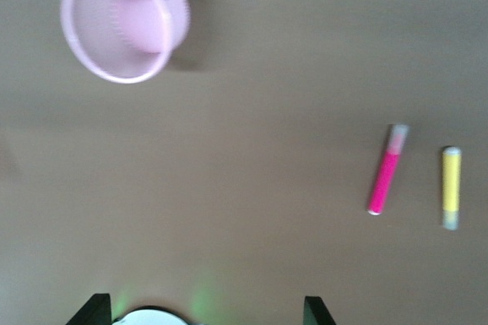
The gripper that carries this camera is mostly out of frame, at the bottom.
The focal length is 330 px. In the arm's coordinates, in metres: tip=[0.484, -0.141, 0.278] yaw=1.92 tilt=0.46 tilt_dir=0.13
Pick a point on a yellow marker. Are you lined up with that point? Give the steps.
Yellow marker: pixel (451, 154)
Spot straight below the gripper: (242, 125)
Offset right in the picture ≈ 0.254 m
Offset up in the picture ≈ -0.030 m
Picture right, in the arm's axes = (cos(yaw), sin(yaw)) = (cos(1.92), sin(1.92)) = (-0.342, 0.940)
Picture up, in the arm's axes = (-sin(yaw), cos(yaw)) = (-0.940, -0.342)
Move = offset right × picture right + offset up × picture up = 0.254 × (-0.342, 0.940) + (-0.030) × (-0.940, -0.342) = (-0.059, 0.249) m
Target = tip + move = (0.484, -0.141) + (-0.059, 0.249) = (0.425, 0.108) m
Distance to move = √((-0.059)² + 0.249²) = 0.256 m
Lined up (within 0.02 m)? 0.256 ≥ 0.02, so no
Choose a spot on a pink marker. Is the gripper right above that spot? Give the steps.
Pink marker: pixel (398, 132)
Spot straight below the gripper: (242, 125)
Offset right in the picture ≈ 0.187 m
Offset up in the picture ≈ -0.004 m
Picture right, in the arm's axes = (cos(yaw), sin(yaw)) = (cos(1.92), sin(1.92)) = (-0.342, 0.940)
Picture up, in the arm's axes = (-sin(yaw), cos(yaw)) = (-0.940, -0.342)
Move = offset right × picture right + offset up × picture up = 0.187 × (-0.342, 0.940) + (-0.004) × (-0.940, -0.342) = (-0.060, 0.177) m
Target = tip + move = (0.484, -0.141) + (-0.060, 0.177) = (0.424, 0.036) m
Distance to move = √((-0.060)² + 0.177²) = 0.187 m
Lined up (within 0.02 m)? 0.187 ≥ 0.02, so no
